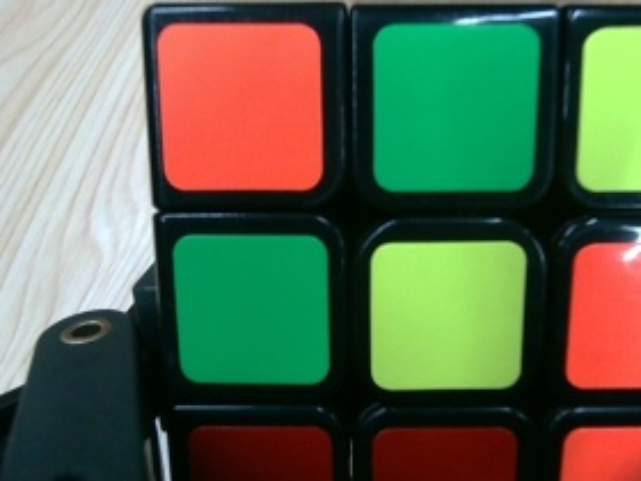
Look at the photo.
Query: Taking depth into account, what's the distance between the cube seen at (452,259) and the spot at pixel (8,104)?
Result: around 194 millimetres
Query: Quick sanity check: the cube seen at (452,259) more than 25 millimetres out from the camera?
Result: yes
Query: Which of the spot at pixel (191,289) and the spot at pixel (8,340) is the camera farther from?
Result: the spot at pixel (8,340)
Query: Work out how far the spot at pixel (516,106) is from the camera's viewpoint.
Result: around 58 millimetres
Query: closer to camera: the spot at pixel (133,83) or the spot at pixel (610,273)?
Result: the spot at pixel (610,273)
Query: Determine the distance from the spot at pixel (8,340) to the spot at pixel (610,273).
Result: around 161 millimetres
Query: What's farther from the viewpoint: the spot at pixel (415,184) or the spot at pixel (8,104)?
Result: the spot at pixel (8,104)
